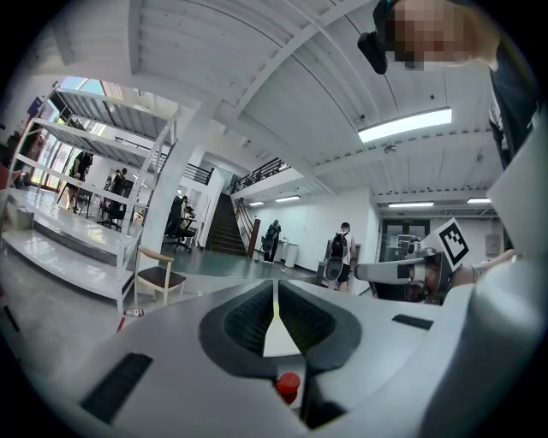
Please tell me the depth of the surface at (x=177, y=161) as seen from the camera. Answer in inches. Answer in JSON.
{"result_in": 50.0}
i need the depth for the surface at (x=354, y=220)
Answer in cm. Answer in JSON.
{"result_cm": 288.7}
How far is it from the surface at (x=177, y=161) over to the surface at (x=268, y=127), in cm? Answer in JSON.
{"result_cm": 155.0}
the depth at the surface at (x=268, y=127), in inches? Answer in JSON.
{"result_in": 77.2}
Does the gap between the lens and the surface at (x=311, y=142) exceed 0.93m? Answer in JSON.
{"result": true}
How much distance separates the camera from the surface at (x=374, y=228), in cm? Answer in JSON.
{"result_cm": 314.8}
